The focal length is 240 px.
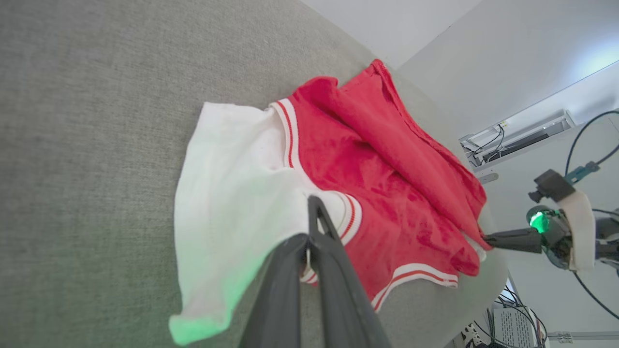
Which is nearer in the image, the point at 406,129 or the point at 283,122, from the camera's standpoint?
the point at 283,122

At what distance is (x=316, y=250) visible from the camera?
73mm

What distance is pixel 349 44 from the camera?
32.4 cm

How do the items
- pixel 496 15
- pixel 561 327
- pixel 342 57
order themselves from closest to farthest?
pixel 342 57, pixel 496 15, pixel 561 327

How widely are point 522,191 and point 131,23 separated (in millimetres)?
1396

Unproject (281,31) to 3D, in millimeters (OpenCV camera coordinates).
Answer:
(-27, -136, 236)

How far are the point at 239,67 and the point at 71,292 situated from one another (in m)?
0.17

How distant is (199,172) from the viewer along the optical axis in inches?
5.26

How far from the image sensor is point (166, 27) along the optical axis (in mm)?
163

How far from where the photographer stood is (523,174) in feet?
3.43

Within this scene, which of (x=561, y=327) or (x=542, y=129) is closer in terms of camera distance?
(x=561, y=327)

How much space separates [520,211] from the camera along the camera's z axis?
1011 millimetres

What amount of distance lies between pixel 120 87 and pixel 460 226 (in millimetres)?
362

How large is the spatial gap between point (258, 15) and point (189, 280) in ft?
0.76

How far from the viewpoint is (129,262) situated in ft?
0.36

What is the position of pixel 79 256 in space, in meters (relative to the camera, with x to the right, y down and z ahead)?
(-0.101, 0.040, 0.101)

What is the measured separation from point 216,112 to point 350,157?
0.12m

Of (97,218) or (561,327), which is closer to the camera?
(97,218)

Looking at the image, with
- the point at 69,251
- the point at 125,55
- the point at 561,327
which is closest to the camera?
the point at 69,251

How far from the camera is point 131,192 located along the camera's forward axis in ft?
0.39

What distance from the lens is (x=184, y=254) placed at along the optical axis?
0.12 meters

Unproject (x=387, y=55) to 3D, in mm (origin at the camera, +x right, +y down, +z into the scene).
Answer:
(227, -322, 679)

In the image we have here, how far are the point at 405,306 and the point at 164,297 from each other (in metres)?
0.20
